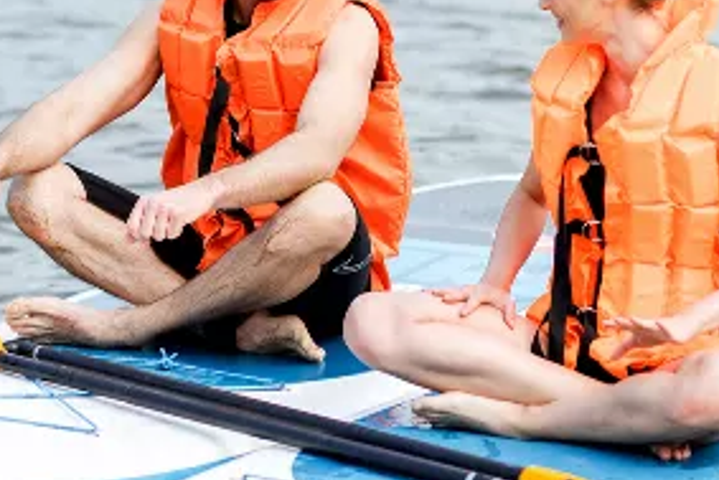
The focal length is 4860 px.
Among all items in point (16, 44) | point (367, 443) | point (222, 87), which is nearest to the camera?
point (367, 443)

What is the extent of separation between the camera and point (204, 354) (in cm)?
1076

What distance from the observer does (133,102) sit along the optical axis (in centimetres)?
1124

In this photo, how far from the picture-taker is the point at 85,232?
35.9 ft

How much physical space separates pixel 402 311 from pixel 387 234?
1.30 metres

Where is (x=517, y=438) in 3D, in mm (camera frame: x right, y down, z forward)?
(310, 389, 9555)

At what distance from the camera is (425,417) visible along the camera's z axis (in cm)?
974

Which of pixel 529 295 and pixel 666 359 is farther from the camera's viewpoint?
pixel 529 295

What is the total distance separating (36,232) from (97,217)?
0.15m

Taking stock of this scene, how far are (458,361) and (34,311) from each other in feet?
4.50

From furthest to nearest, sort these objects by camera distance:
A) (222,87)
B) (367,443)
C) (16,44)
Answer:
1. (16,44)
2. (222,87)
3. (367,443)

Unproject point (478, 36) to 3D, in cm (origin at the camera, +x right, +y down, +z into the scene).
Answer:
(50, -85, 2041)

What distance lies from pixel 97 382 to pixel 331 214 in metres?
0.66

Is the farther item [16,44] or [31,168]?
[16,44]

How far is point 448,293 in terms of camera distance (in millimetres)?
10089

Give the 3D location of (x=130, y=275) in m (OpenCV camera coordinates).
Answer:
(-0.52, 0.08, 11.02)

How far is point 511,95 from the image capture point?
18.7 meters

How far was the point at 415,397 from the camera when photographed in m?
10.3

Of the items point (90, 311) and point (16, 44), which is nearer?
point (90, 311)

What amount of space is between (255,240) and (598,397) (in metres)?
1.30

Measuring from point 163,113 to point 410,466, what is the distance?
932cm

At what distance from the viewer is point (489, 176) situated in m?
15.2

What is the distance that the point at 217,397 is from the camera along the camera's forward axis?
382 inches
